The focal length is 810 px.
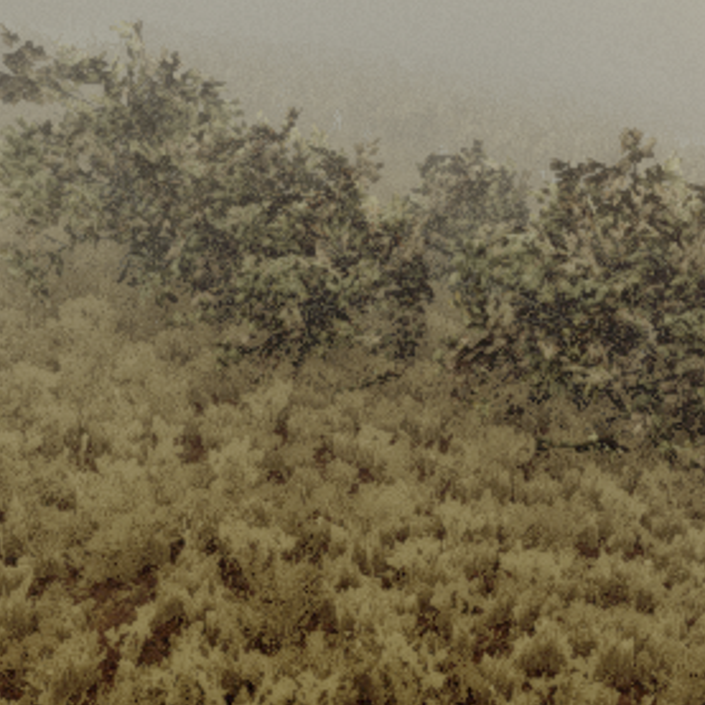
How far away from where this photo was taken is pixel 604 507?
7.98 meters

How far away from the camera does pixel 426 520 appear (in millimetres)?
7668

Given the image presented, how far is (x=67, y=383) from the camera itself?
9.51 meters

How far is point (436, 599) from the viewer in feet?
21.4

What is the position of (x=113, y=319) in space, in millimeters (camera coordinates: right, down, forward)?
(-2954, -461, 11378)

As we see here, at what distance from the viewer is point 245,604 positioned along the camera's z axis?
21.4ft

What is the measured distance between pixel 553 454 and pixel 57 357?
591 centimetres

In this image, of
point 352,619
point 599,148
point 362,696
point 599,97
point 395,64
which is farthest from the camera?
point 599,97

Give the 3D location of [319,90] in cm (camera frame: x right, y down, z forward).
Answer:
(-100, -985, 3093)

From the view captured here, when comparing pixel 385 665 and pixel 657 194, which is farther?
pixel 657 194

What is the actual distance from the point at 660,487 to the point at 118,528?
527 centimetres

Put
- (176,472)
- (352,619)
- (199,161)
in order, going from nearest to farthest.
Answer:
(352,619) → (176,472) → (199,161)

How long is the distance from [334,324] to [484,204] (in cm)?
466

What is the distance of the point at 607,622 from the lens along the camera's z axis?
6546 mm

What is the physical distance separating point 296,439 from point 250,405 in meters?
0.62

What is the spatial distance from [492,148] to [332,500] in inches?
750

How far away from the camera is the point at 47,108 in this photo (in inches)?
955

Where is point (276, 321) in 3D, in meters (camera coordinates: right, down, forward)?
(-0.78, -0.37, 9.69)

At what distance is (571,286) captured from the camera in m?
8.43

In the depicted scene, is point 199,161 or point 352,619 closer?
point 352,619

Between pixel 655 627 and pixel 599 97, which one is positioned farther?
pixel 599 97

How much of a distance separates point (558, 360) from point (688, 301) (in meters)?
1.59

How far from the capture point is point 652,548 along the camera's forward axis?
7521 mm
